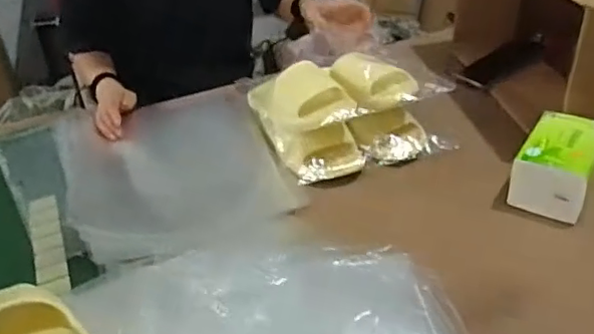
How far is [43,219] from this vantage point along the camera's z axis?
0.820m

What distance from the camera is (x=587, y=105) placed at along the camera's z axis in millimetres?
792

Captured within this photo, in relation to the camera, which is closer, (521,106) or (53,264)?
(53,264)

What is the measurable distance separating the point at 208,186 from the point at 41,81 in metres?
1.547

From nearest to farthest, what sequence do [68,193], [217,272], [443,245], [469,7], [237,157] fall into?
[217,272]
[443,245]
[68,193]
[237,157]
[469,7]

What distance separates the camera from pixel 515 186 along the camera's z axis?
75.4 cm

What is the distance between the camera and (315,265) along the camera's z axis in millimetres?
671

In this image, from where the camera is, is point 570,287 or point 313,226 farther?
point 313,226

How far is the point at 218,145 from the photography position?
95.3 cm

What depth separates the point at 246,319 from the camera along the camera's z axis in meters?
0.597

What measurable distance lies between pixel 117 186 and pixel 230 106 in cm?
26.9

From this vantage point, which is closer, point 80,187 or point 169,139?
point 80,187

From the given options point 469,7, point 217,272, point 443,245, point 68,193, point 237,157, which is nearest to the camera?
point 217,272

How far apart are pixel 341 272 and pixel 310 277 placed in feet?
0.118

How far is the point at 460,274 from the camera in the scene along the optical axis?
0.703 metres

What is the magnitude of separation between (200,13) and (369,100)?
45.7 cm

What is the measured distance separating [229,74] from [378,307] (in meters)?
0.737

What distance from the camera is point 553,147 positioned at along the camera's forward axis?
0.737 m

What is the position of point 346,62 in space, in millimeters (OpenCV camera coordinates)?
(74, -156, 891)

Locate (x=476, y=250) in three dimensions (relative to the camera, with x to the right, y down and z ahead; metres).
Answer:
(0.217, 0.101, 0.722)

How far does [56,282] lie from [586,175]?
25.64 inches

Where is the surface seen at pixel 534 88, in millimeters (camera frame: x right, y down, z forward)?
(386, -127, 970)

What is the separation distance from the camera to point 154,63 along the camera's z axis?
1.107m
